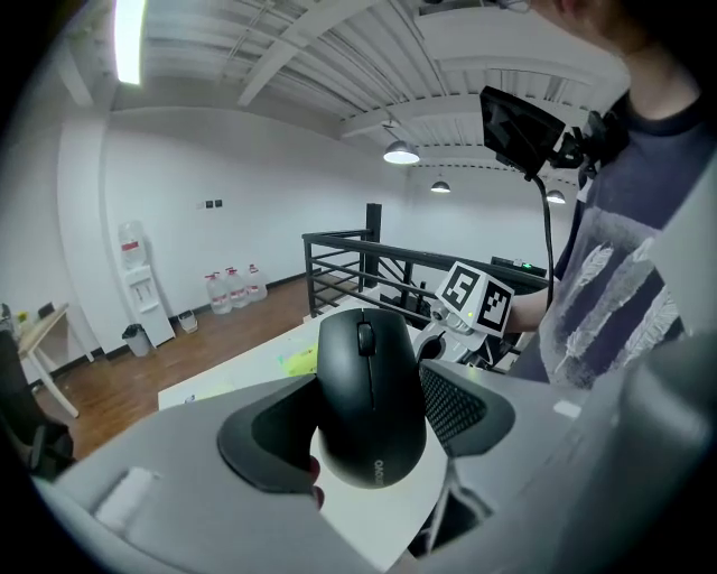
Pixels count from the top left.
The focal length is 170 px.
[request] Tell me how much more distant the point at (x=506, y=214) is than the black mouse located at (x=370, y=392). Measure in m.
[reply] ~3.4 metres
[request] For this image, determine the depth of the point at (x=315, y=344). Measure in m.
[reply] ~0.5 metres
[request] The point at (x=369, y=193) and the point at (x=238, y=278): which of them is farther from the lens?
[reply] the point at (x=369, y=193)
